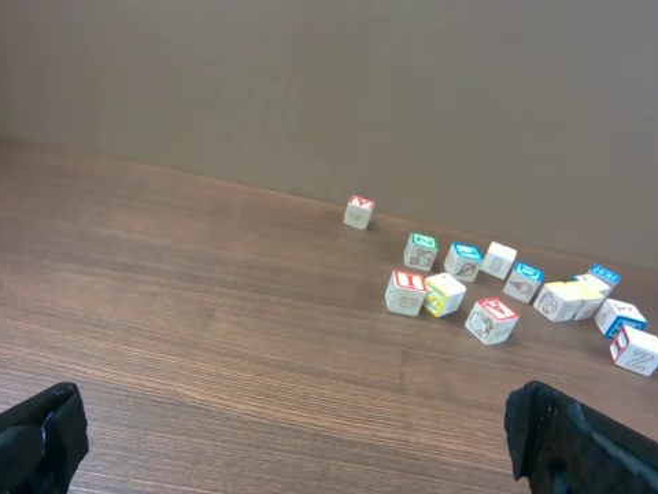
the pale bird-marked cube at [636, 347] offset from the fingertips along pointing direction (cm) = 25.7
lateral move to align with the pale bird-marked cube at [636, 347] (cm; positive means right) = +30.9
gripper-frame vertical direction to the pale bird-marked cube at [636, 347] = down
